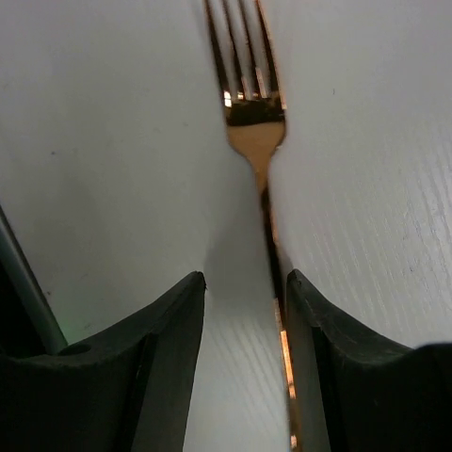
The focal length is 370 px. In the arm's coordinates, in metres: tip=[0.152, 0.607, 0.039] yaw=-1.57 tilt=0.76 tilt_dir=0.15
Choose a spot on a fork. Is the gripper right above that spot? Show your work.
Fork: pixel (252, 107)
Where the gripper would land: (247, 272)
Gap right in the image ≈ 0.004 m
Gap up in the image ≈ 0.065 m
Image right, in the arm's axes = (cos(yaw), sin(yaw)) = (cos(-1.57), sin(-1.57)) = (0.001, -1.000)
Image up, in the arm's axes = (-sin(yaw), cos(yaw)) = (1.000, 0.001)
Move = gap right · image right + gap up · image up = 0.004 · (0.001, -1.000) + 0.065 · (1.000, 0.001) = (0.065, -0.004) m
Goal = tip + move = (0.152, 0.607) + (0.065, -0.004) = (0.217, 0.603) m
Distance to move = √(0.065² + (-0.004)²) = 0.065 m
Lined up (within 0.02 m)? 0.065 ≥ 0.02, so no
